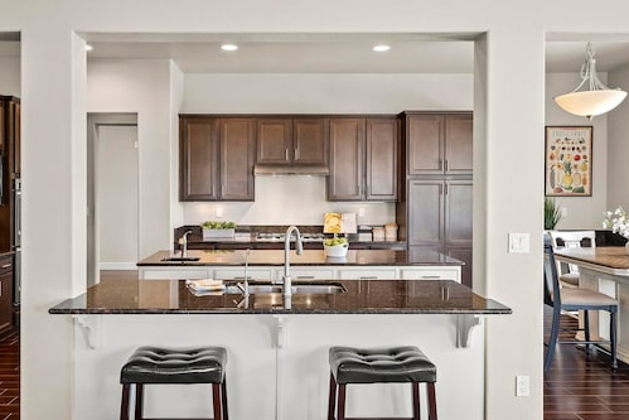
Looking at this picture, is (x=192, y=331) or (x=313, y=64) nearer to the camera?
(x=192, y=331)

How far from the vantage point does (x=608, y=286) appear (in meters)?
5.48

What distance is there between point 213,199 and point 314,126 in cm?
138

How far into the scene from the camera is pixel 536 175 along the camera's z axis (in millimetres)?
3371

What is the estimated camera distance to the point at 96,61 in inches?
247

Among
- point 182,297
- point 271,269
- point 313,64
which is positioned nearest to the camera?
point 182,297

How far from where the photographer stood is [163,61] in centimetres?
628

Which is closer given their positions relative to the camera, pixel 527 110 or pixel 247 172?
pixel 527 110

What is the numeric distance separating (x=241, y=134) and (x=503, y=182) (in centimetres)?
390

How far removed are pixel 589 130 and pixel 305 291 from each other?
5435 millimetres

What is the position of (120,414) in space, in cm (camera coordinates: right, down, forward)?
(-97, 103, 306)

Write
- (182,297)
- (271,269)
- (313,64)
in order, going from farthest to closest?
(313,64) → (271,269) → (182,297)

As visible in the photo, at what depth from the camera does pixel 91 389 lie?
3.21 metres

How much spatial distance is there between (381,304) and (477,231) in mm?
783

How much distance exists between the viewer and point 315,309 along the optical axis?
115 inches

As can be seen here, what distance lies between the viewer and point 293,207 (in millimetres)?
7216

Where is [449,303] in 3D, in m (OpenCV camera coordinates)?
(0.67, 0.46, 3.11)

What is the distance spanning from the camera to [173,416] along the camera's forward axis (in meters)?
3.22

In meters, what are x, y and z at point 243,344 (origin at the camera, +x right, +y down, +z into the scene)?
(-0.38, 0.72, 3.27)

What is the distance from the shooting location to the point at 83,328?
10.5ft

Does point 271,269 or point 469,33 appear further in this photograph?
point 271,269

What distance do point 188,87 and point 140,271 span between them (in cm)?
299

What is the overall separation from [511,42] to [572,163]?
4.80m
